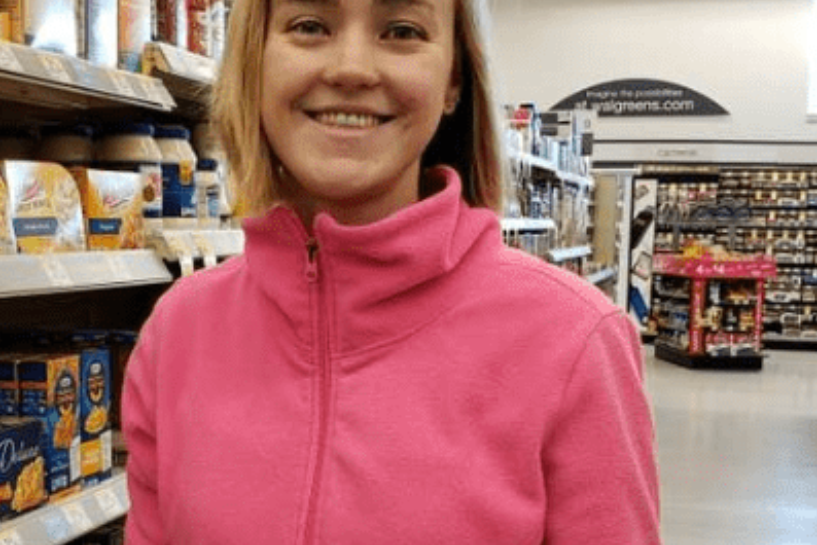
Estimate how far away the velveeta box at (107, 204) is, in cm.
236.7
